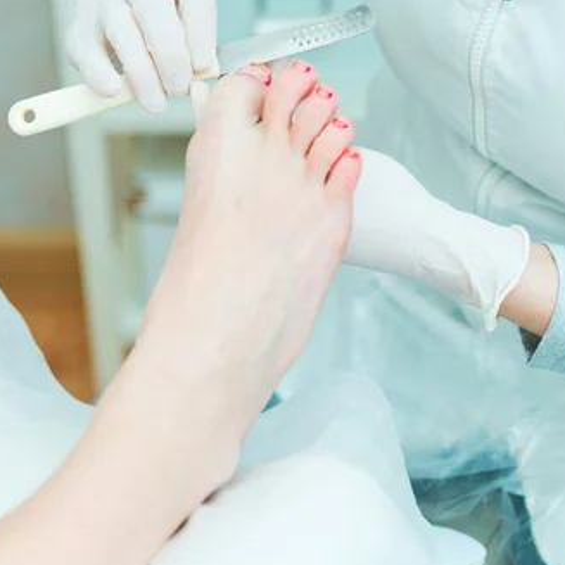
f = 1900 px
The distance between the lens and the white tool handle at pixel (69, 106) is 113.1 centimeters.
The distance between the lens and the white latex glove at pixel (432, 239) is 111.1 centimeters.
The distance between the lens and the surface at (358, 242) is 113.6 centimeters.
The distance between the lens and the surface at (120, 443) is 103.6 centimeters.
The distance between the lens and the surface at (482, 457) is 118.7 centimeters.
